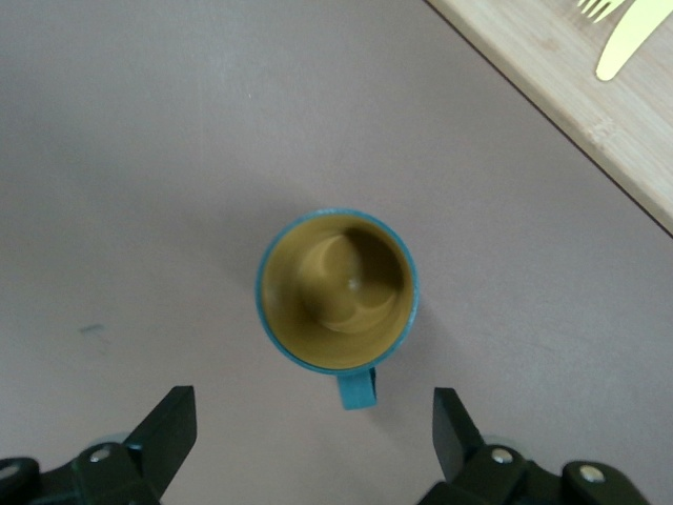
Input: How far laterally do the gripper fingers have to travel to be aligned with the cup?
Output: 0.009 meters right
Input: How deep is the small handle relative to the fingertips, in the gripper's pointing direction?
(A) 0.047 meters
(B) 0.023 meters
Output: A
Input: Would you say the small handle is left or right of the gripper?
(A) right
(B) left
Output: A
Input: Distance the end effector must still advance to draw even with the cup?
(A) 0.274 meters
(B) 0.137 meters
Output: B
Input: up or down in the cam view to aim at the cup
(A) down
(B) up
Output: B
